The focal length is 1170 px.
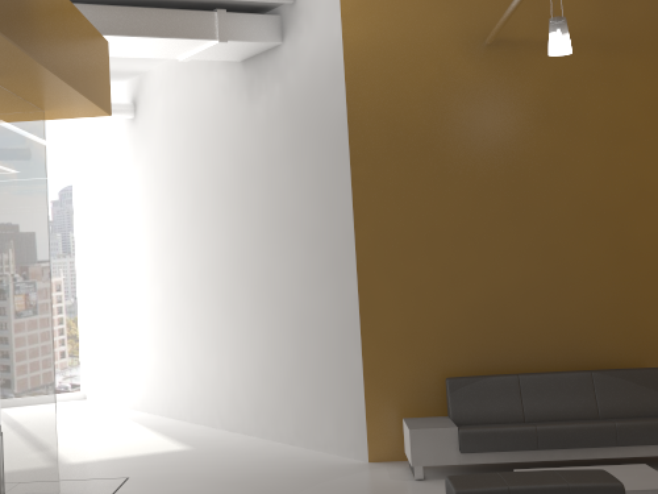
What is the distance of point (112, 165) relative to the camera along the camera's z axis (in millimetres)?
16407

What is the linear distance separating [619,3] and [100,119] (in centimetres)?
840

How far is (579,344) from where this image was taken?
10850mm

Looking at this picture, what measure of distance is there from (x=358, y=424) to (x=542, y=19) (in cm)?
413

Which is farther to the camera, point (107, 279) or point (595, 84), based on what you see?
point (107, 279)

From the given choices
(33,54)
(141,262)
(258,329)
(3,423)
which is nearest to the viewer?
(33,54)

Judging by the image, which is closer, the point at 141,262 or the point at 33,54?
the point at 33,54

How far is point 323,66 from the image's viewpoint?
11224 millimetres

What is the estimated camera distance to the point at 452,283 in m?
10.9

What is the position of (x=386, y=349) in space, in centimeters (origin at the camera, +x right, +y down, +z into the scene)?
(52, 93, 1084)

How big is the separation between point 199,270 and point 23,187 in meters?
4.90

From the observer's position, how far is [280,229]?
39.7 ft

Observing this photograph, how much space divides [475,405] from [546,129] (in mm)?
2609

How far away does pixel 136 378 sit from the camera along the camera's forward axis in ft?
52.1

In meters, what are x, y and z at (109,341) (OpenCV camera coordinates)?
(-3.16, 1.37, 16.74)

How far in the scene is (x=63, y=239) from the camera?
17709mm

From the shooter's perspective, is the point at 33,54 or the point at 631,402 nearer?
the point at 33,54

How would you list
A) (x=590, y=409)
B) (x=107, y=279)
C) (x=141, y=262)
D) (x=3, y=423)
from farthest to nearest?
(x=107, y=279) > (x=141, y=262) > (x=590, y=409) > (x=3, y=423)

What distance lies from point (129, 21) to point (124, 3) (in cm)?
37

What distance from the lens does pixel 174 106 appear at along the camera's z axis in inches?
567

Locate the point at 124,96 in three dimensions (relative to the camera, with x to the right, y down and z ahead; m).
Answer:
(-2.83, -2.07, 15.91)

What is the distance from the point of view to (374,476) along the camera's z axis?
10106 millimetres

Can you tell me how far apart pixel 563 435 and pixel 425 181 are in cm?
261
